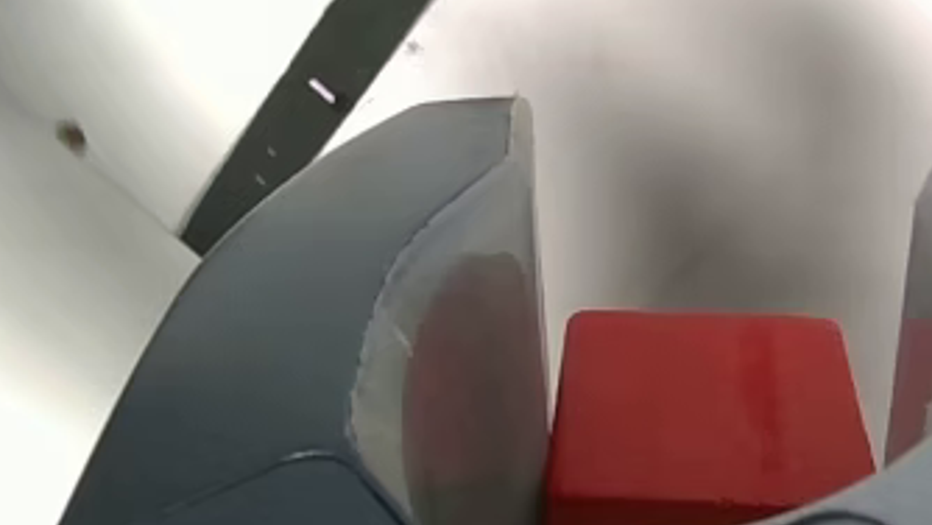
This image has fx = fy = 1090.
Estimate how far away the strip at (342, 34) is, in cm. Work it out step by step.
Physical size ≈ 2.0 cm
Endpoints: (318, 18), (386, 63)
Size in pixels = √((386 − 318)² + (63 − 18)²) = 82 px
Depth = focal length × physical size / size in pixels = 1090 × 2.0 / 82 = 26.6 cm
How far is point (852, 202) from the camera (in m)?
0.256
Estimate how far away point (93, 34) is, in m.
0.292
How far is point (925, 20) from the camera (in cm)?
23.6
